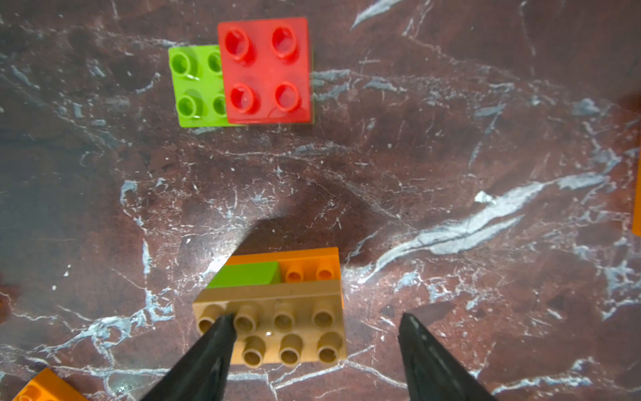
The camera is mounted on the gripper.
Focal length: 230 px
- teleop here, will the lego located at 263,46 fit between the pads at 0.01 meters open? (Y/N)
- N.
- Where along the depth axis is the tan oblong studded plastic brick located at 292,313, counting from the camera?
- Around 0.090 meters.
